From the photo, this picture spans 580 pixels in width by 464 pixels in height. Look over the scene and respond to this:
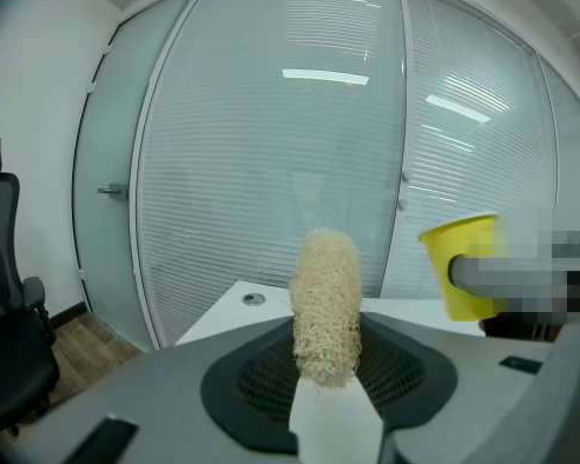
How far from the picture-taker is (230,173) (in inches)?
23.43

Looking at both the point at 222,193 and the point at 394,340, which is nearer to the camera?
the point at 394,340

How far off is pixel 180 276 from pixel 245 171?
515mm

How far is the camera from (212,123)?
575 millimetres

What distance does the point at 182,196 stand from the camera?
0.644m

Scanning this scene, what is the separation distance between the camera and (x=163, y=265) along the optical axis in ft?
2.365

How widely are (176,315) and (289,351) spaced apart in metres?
0.923

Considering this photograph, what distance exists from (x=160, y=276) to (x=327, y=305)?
0.897 meters

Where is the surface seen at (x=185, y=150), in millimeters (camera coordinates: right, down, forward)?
(-406, -303, 610)

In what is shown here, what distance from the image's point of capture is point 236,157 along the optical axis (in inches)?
22.89

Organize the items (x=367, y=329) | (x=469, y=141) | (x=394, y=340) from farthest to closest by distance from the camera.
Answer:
(x=469, y=141)
(x=367, y=329)
(x=394, y=340)

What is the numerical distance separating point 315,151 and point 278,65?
1.198ft

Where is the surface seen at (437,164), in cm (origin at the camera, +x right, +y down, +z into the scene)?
(50.5, -23.7, 45.8)

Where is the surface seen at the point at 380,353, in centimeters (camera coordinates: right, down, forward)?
(4.2, 6.2, 7.2)

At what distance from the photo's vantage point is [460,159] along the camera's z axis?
1.427ft

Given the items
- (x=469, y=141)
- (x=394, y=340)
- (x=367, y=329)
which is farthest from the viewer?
(x=469, y=141)

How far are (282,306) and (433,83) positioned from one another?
0.938 meters

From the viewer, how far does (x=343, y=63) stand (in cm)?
45.5

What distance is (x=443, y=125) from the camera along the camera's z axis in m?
0.425

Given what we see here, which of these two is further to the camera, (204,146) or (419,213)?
(204,146)

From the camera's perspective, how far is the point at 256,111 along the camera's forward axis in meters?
0.542

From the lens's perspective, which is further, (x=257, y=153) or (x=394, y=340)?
(x=257, y=153)

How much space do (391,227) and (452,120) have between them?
1.583 ft
